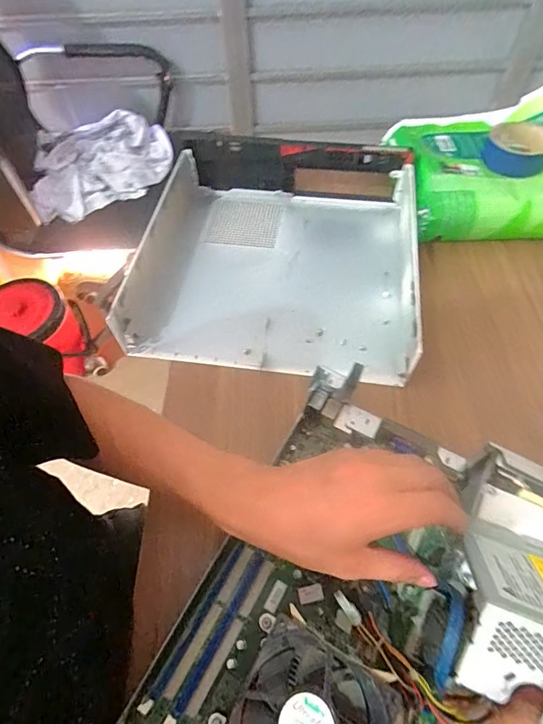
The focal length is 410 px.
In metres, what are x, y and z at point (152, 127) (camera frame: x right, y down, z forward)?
(-0.315, -0.623, 1.099)

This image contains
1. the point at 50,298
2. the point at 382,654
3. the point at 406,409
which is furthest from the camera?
the point at 50,298

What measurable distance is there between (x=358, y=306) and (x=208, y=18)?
2.987 feet

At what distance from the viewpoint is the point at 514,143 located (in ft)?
1.923

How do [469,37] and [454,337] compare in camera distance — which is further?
[469,37]

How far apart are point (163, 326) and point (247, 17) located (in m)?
0.995

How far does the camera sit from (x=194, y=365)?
1.575ft

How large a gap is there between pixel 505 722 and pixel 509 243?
0.539m

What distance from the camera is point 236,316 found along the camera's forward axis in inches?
20.16

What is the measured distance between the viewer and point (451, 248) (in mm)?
564

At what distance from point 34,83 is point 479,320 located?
1.168 meters

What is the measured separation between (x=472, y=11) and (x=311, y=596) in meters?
1.425

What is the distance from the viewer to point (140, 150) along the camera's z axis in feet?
3.455

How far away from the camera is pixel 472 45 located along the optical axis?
3.732ft

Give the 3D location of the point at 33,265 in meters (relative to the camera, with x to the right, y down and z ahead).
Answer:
(-0.693, -0.280, 1.203)

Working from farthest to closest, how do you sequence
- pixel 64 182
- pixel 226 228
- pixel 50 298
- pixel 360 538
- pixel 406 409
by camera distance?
pixel 50 298
pixel 64 182
pixel 226 228
pixel 406 409
pixel 360 538

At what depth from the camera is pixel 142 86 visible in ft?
3.544

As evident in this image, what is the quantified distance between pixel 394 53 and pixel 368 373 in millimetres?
1139

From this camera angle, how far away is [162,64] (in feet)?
3.389

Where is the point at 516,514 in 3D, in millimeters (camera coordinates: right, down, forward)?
(186, 115, 312)

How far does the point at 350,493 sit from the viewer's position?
0.259m

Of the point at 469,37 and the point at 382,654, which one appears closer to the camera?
the point at 382,654

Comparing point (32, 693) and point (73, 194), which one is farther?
point (73, 194)
